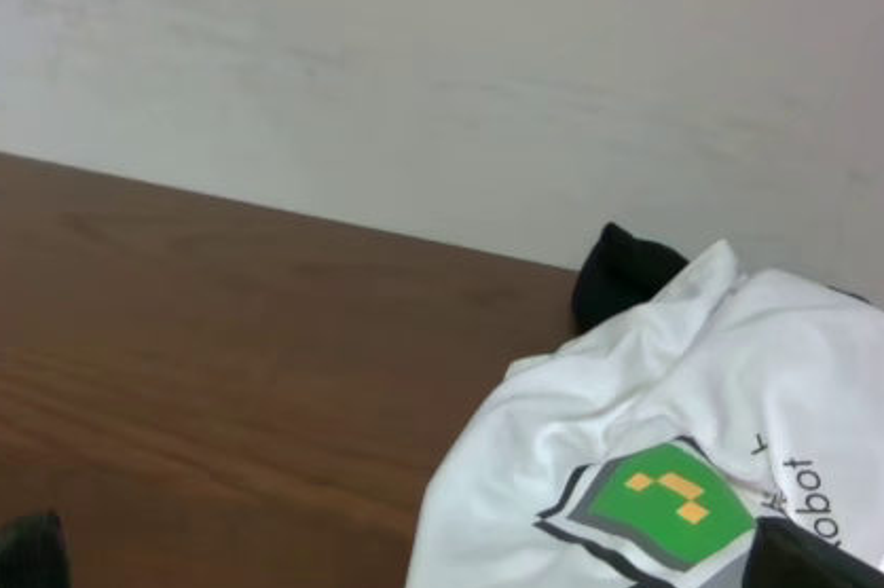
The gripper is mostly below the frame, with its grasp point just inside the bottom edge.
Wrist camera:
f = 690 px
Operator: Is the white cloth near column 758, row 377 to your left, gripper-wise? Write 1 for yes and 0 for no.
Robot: 0
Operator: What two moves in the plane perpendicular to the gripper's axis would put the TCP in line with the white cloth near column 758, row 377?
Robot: 17.5 centimetres to the right; 9.8 centimetres down
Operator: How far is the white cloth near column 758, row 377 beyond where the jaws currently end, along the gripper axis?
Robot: 22.9 centimetres
